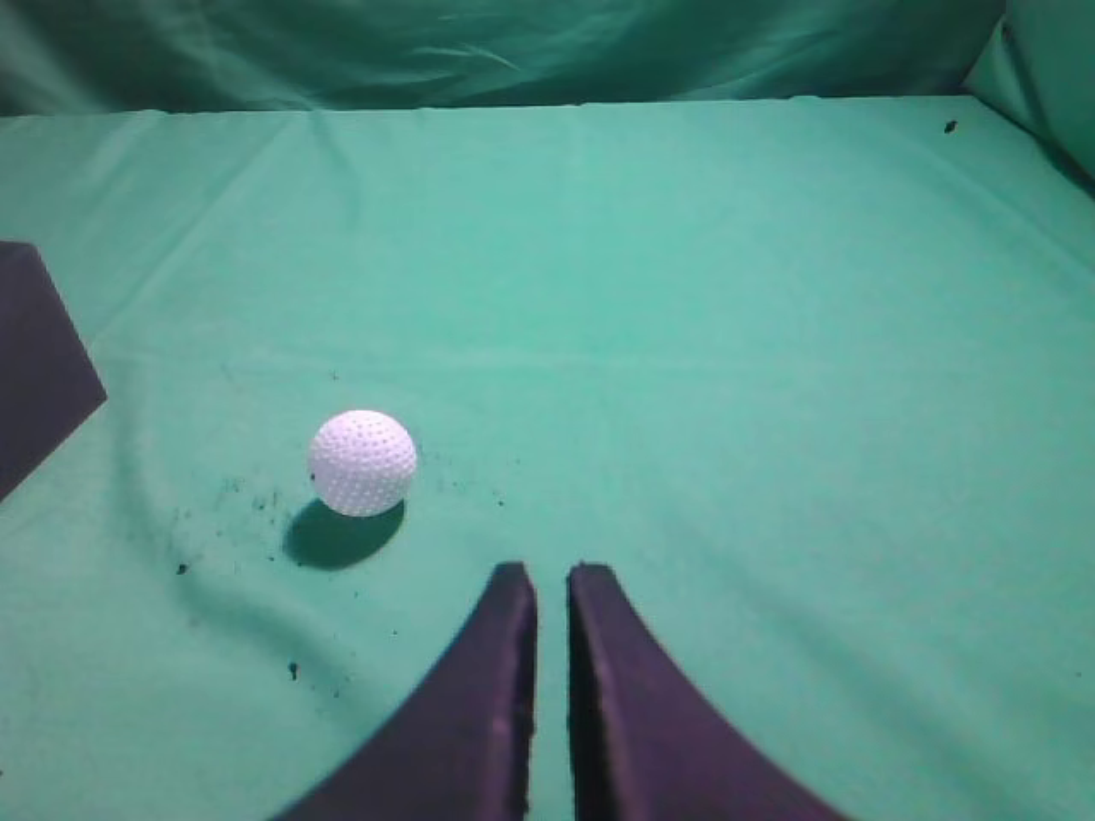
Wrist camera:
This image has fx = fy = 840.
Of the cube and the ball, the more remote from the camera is the cube.
